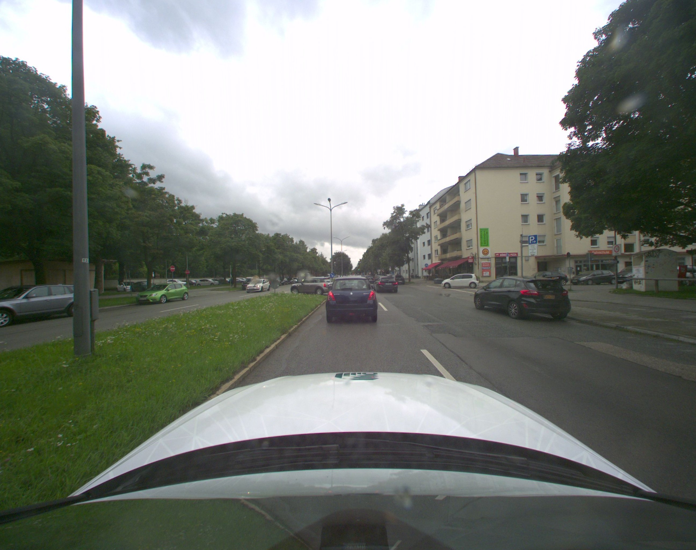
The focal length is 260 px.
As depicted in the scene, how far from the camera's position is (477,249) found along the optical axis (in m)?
34.4

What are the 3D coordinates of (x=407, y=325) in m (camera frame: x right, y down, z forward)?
(1.61, 1.52, 7.70)

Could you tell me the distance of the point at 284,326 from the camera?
6.62m

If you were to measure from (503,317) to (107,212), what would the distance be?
68.1ft

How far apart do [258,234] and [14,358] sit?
114 ft

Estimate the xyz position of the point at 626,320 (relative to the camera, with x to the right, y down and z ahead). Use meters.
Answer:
(8.13, 1.39, 7.75)

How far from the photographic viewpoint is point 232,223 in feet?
121

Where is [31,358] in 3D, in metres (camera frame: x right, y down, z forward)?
(-5.48, 1.43, 4.44)

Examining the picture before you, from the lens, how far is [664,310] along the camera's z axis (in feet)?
28.8

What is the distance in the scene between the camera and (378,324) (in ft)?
26.6

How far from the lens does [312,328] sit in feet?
25.0

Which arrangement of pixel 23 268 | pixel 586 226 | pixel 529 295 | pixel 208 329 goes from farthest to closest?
pixel 23 268, pixel 586 226, pixel 529 295, pixel 208 329

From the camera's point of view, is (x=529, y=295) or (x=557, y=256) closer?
(x=529, y=295)

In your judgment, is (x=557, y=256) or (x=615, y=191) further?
(x=557, y=256)

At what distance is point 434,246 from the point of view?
51812 mm

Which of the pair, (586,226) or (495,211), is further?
(495,211)

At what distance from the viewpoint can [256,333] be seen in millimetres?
5617

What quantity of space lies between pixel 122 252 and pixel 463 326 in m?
34.3

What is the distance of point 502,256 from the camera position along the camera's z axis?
33772mm

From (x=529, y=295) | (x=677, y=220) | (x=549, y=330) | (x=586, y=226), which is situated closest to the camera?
(x=549, y=330)

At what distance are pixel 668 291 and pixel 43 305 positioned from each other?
92.7ft

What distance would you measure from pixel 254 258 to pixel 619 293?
40.4 meters

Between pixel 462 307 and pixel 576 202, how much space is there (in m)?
8.21
